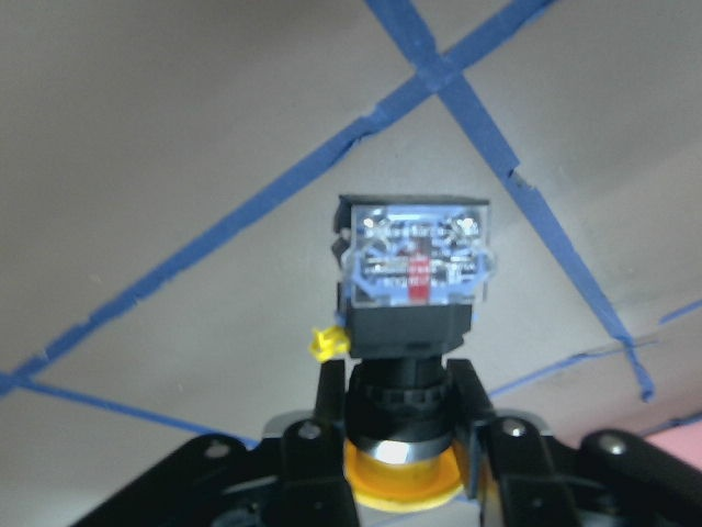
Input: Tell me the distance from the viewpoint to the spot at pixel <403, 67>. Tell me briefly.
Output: Somewhere near 16.1 centimeters.
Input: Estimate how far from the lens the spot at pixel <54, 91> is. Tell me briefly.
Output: Its depth is about 15.9 centimeters.
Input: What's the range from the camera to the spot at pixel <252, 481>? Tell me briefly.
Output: It's roughly 10.3 centimeters from the lens.
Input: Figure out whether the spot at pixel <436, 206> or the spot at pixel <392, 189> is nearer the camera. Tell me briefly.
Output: The spot at pixel <436, 206> is nearer the lens.
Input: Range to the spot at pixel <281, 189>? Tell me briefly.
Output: The depth is 20.5 centimeters.
